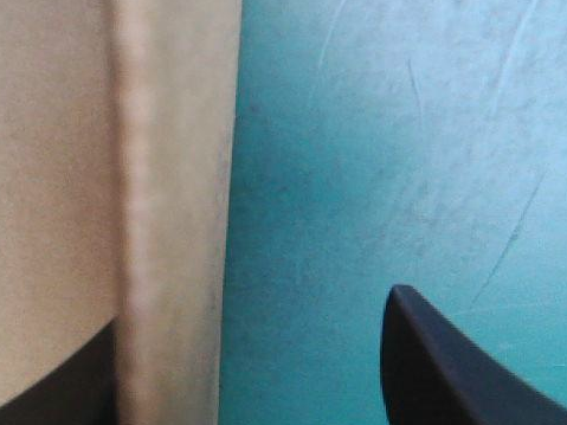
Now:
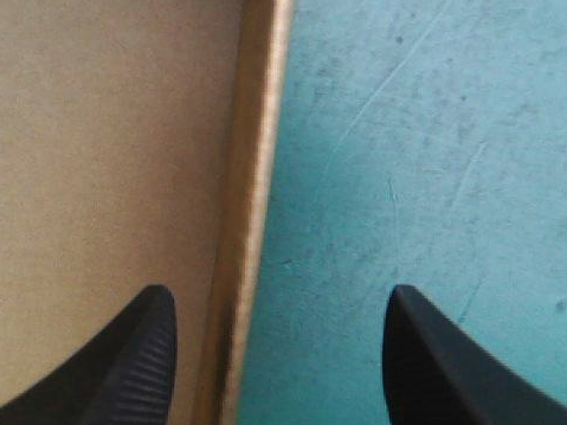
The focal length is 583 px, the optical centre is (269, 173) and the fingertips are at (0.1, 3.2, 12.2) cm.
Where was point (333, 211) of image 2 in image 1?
[335, 116]
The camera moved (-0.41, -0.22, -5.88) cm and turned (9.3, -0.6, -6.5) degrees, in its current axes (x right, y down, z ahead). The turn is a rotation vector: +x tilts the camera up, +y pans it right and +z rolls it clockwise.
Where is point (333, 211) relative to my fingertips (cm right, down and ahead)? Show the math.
Same point in image 1: (335, 116)
Lens distortion: small
Without the rotation = (335, 116) rotated by (-9.3, 0.6, 6.5) degrees = (342, 219)
Disparity in x = 342 − 333 = 9 px, too small to triangulate
Estimated depth ≈ 21.5 cm
Right of the camera = (x − centre x) × depth / focal length = (333 − 269) × 21.5 / 583 = 2.4 cm
Down from the camera = (y − centre y) × depth / focal length = (211 − 173) × 21.5 / 583 = 1.4 cm
Offset = (right, down, depth) − fingertips = (2.4, 1.4, 21.5) − (0.1, 3.2, 12.2) = (2.3, -1.8, 9.3) cm
Between the fingers? no
